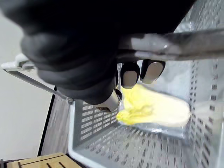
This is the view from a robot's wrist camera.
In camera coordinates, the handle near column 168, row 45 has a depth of 59 mm.
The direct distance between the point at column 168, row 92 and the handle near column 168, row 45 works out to 284 mm.
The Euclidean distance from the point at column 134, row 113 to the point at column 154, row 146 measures 102 mm.
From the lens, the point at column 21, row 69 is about 105 mm away.
